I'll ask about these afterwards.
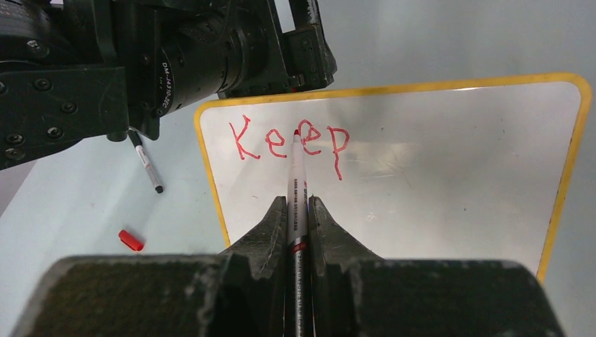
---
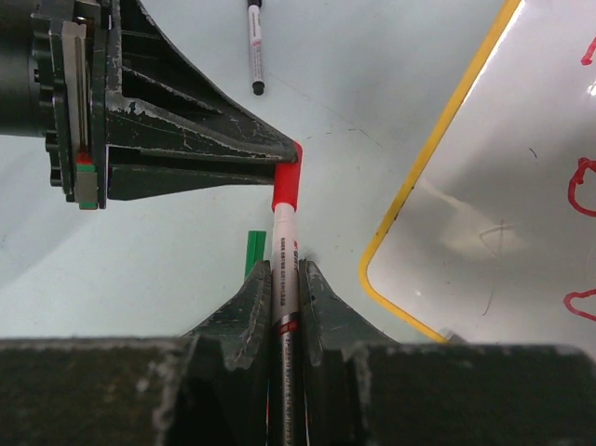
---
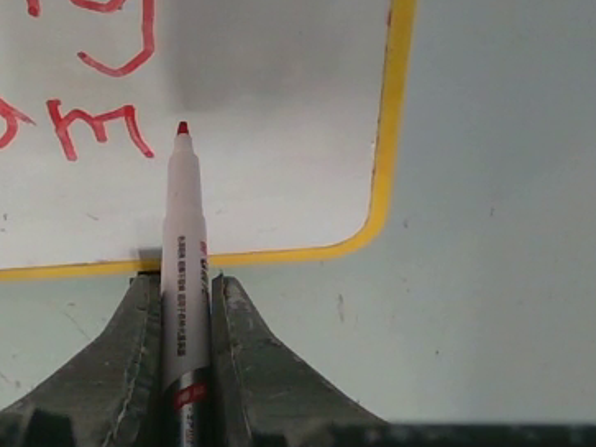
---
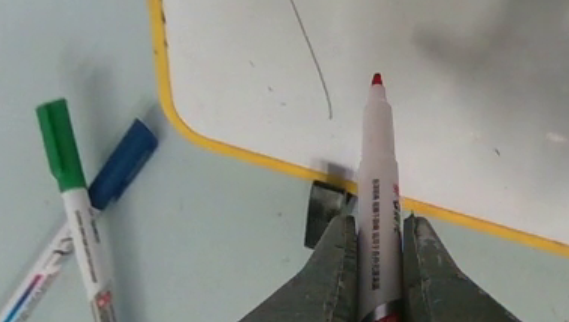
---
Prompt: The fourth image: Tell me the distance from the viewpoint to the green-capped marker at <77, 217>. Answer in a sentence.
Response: The camera is 28.5 cm from the green-capped marker at <77, 217>.

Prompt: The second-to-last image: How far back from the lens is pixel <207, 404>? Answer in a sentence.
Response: That's 10.8 cm.

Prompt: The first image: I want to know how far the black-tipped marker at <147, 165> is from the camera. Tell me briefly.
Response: 46.7 cm or so.

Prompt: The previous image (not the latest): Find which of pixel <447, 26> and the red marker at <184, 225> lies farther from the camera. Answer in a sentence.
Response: Pixel <447, 26> is farther.

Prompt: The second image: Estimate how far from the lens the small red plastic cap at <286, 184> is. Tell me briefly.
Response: 17.8 cm, roughly.

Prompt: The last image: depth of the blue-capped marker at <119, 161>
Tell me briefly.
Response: 29.4 cm or so.

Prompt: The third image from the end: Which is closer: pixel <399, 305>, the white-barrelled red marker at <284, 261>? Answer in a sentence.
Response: The white-barrelled red marker at <284, 261> is the nearer one.

